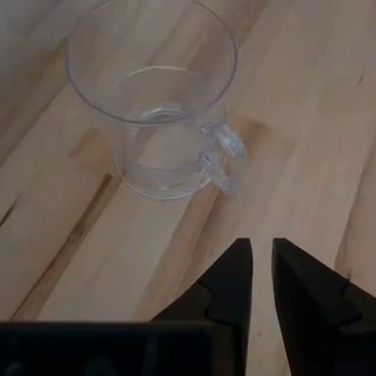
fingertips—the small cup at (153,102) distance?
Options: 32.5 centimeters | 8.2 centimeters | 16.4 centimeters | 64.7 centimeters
16.4 centimeters
